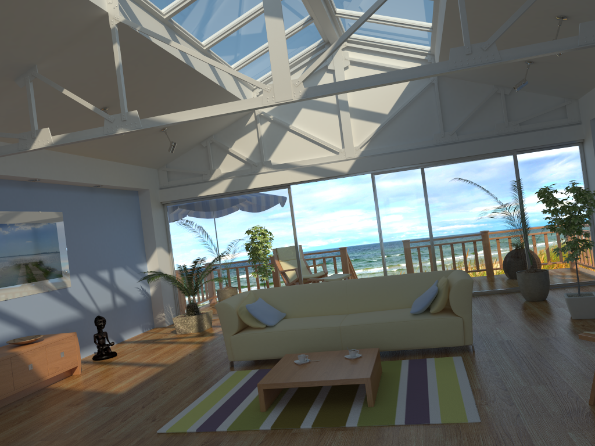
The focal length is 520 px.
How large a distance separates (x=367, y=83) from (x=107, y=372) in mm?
4029

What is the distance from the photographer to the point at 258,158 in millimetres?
8193

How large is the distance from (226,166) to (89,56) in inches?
147

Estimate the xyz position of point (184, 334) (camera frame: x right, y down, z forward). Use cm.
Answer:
(-159, 157, 727)

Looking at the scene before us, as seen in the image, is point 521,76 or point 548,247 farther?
point 548,247

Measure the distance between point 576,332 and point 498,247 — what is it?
2729 millimetres

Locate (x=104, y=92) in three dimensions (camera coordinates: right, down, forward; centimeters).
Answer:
(-204, -138, 545)

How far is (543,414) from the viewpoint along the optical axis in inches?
118

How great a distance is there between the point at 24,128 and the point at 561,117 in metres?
6.77

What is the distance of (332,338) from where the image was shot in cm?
474

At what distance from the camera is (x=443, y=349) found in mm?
4711

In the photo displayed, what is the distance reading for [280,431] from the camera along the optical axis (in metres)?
3.27

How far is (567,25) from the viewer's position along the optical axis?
4826 mm

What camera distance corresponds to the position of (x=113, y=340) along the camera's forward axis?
23.3ft

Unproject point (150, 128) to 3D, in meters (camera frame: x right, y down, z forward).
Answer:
(-1.21, -0.77, 4.22)

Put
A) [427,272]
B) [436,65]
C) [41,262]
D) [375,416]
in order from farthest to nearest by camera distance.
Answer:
[41,262] → [427,272] → [436,65] → [375,416]

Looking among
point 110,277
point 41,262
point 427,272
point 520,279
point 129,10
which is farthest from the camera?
point 110,277

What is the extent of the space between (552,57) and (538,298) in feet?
9.38

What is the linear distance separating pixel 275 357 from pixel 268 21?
2.97 metres

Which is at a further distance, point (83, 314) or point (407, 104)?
point (407, 104)

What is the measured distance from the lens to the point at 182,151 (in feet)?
27.3

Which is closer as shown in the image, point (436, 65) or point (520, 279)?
point (436, 65)

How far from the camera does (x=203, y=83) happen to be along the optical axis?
6.43m
